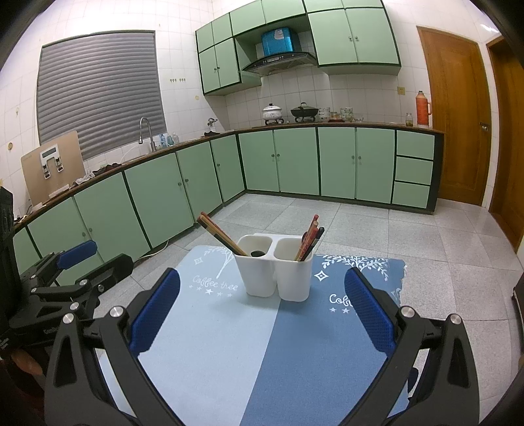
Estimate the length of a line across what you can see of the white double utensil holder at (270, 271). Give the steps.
True span ~ 14.2 cm
Edges: (236, 263), (311, 270)
Apparent span = sqrt((311 - 236)**2 + (270 - 263)**2) = 75 px
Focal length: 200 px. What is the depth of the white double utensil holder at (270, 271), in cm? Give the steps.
Distance = focal length * true span / apparent span = 200 * 14.2 / 75 = 37.9 cm
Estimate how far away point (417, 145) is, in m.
1.241
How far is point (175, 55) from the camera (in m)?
1.731
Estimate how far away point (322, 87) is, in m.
1.909
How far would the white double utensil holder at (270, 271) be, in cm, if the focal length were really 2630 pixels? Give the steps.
Distance = focal length * true span / apparent span = 2630 * 14.2 / 75 = 497.9 cm
